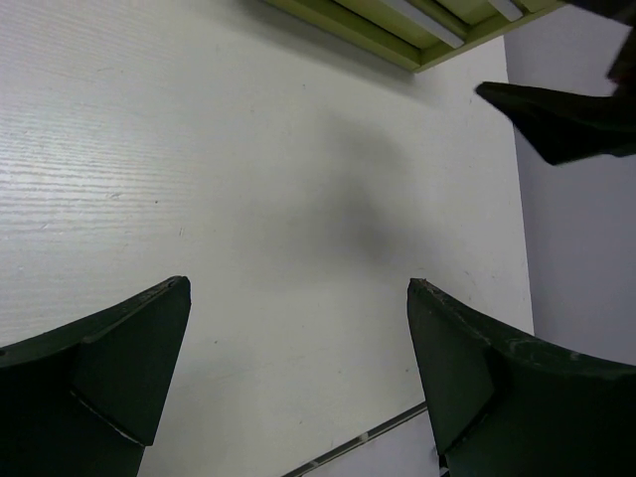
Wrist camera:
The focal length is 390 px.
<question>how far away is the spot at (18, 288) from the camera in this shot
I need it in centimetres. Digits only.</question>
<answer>21.4</answer>
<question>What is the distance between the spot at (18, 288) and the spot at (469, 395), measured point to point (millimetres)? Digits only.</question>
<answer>234</answer>
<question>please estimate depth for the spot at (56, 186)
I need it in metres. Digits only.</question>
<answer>0.229</answer>
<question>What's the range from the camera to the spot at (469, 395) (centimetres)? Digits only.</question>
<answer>9.1</answer>
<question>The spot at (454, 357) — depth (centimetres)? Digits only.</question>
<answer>10.0</answer>
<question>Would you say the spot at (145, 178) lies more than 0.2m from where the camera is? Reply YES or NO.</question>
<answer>YES</answer>
